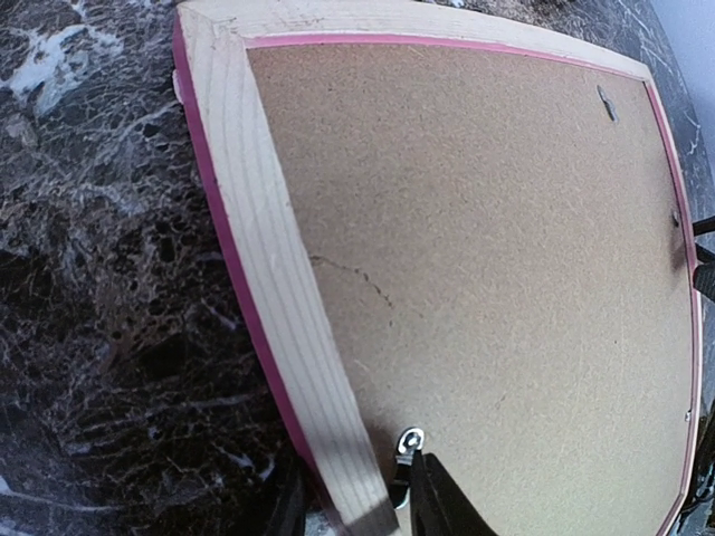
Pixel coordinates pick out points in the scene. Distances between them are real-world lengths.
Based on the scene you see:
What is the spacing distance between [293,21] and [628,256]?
19.8 centimetres

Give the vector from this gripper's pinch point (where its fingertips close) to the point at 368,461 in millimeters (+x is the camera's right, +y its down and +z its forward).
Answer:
(3, -3, 1)

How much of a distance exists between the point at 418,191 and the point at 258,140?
4.9 centimetres

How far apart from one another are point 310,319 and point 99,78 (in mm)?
85

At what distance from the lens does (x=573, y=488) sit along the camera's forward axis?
0.454ft

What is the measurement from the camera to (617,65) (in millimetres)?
213

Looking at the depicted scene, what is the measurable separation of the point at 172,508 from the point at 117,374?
0.128 feet

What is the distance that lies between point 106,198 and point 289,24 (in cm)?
7.0

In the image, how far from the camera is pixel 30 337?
0.225 ft

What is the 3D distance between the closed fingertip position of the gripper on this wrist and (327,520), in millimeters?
24

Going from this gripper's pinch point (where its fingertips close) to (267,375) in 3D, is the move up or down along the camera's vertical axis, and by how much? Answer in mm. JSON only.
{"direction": "up", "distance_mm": 28}

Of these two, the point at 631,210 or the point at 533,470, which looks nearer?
the point at 533,470

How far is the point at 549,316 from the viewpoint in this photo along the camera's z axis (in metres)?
0.133

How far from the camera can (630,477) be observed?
0.167 meters

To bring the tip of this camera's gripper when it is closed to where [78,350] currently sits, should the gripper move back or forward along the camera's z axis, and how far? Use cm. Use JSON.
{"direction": "back", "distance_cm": 1.8}

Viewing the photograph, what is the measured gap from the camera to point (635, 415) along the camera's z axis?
0.551 ft

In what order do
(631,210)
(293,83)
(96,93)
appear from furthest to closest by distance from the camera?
1. (631,210)
2. (293,83)
3. (96,93)

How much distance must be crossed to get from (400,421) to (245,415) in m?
0.043

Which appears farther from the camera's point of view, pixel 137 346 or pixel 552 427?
pixel 552 427

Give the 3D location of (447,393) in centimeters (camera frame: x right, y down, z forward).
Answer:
(3.0, 3.8, 10.9)

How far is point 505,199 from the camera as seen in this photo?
128 mm

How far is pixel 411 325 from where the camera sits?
10.6cm

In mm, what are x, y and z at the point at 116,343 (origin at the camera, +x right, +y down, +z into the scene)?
(-55, 18, 79)

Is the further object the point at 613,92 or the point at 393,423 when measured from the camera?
the point at 613,92

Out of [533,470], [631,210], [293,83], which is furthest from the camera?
[631,210]

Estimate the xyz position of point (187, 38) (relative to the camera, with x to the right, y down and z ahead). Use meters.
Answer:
(-0.042, -0.060, 0.081)

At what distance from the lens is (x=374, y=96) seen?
0.355 feet
